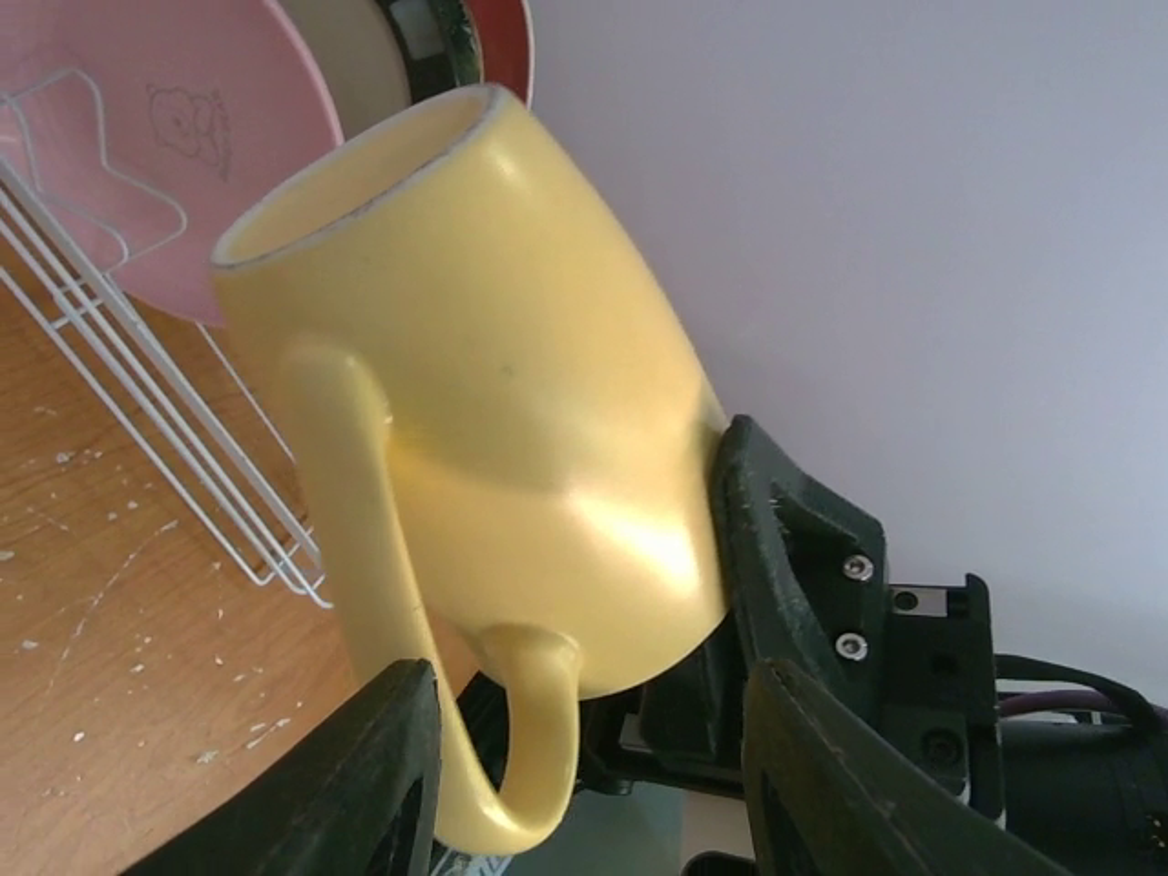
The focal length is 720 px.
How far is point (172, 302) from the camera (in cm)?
39.1
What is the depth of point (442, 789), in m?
0.103
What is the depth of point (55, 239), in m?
0.378
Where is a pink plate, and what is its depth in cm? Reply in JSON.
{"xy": [156, 117], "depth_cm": 34.1}
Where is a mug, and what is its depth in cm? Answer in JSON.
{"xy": [500, 418], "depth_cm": 10.8}
